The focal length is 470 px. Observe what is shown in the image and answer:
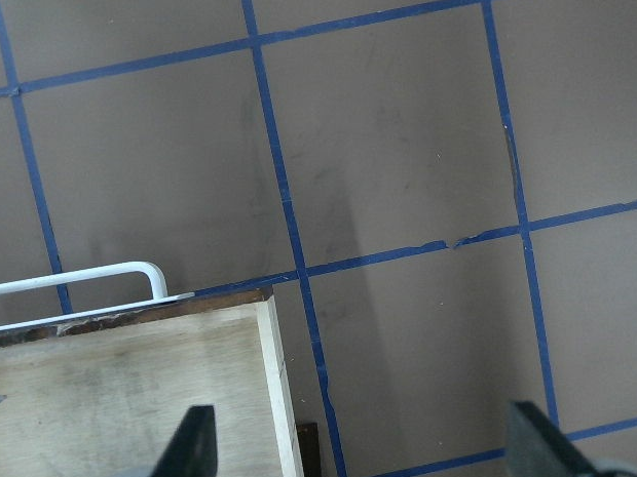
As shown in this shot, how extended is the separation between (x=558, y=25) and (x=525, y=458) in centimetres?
49.3

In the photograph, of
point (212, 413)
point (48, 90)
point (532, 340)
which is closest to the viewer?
point (212, 413)

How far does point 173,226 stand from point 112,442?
0.688 feet

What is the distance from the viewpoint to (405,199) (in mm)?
497

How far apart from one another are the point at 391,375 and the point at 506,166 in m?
0.254

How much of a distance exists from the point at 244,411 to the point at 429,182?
0.289 meters

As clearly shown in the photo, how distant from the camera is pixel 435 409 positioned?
1.694 feet

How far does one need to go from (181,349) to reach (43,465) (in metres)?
0.143

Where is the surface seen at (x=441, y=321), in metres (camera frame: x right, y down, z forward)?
(0.132, 0.089, 0.508)

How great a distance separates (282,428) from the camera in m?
0.353

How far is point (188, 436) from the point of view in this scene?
0.409ft

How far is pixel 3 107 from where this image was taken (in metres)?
0.479

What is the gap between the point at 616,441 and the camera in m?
0.525

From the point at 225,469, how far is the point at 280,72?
1.210ft

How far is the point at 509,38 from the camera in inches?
19.10

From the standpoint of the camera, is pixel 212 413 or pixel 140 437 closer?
pixel 212 413

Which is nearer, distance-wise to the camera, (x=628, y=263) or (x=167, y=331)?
(x=167, y=331)

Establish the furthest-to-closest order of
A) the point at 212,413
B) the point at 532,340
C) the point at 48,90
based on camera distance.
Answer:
1. the point at 532,340
2. the point at 48,90
3. the point at 212,413

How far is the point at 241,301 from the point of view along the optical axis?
12.66 inches

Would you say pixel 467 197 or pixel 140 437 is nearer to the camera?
pixel 140 437

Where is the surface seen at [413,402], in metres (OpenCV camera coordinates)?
(0.103, 0.178, 0.515)

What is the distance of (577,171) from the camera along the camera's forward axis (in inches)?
19.63

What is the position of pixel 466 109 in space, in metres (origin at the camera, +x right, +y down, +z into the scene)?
(0.154, -0.135, 0.490)
